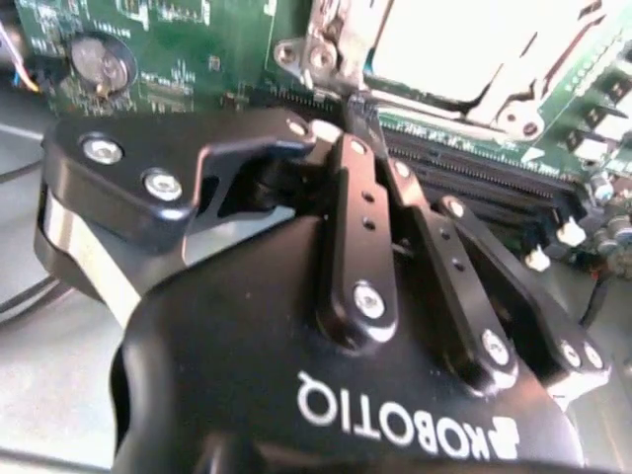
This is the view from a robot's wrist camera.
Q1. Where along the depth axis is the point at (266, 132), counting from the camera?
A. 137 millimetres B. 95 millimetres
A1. B

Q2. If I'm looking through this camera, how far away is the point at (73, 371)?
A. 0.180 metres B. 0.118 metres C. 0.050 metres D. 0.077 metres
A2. B

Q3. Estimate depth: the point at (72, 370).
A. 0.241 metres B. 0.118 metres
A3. B

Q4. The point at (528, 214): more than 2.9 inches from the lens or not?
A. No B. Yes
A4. B

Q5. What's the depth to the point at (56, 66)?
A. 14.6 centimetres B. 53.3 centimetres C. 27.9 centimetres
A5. A

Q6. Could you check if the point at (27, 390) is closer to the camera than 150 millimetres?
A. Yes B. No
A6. A

